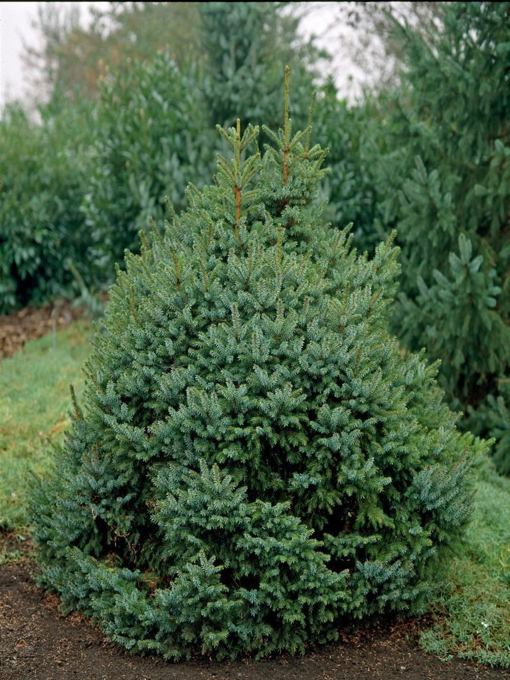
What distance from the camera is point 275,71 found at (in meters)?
8.05

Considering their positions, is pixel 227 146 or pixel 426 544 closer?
pixel 426 544

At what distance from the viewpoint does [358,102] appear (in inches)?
340

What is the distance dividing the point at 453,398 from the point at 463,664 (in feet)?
9.64

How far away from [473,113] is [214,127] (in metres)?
2.88

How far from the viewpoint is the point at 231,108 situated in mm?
7793

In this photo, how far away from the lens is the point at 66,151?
10625 mm

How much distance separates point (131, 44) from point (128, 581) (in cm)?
2172

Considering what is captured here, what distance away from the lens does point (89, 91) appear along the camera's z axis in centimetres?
2511

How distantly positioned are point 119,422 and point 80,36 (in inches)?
938

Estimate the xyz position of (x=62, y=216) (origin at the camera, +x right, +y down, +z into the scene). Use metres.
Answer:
(-2.53, -1.62, 9.99)

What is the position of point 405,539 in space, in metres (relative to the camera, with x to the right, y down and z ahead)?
(0.67, 0.89, 3.38)

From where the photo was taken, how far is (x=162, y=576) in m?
3.47

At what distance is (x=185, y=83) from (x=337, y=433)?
614 cm

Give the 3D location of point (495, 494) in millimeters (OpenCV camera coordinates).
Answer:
(1534, 986, 4848)

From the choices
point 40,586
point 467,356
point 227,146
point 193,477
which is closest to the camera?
point 193,477

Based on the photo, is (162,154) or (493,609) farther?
(162,154)

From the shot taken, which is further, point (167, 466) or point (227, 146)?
point (227, 146)

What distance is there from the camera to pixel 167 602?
3.20 metres

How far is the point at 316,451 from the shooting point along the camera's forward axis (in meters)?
3.25

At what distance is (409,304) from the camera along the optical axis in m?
5.89

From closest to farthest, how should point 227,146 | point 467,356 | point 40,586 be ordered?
point 40,586, point 467,356, point 227,146

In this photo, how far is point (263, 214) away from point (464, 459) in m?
1.49
